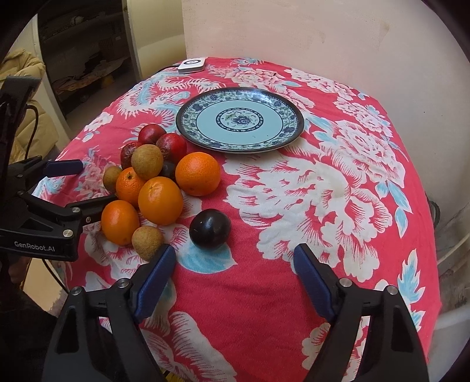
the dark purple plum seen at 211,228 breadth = 1 inch
